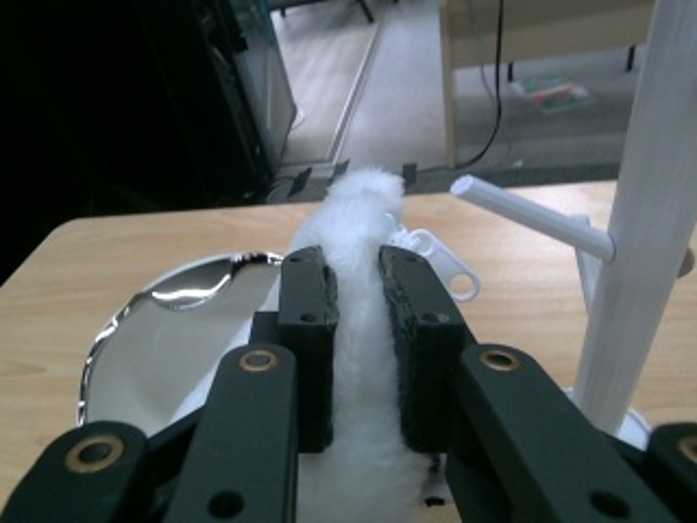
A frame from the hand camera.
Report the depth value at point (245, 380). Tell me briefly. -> Approximately 6.5 centimeters.
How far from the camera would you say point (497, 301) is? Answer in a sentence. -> It's about 31.6 centimeters away.
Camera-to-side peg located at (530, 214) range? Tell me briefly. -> 13.8 centimeters from the camera.
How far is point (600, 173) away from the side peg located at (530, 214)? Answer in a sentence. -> They're about 143.0 centimeters apart.
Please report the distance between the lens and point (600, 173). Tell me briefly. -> Roughly 138.7 centimeters.
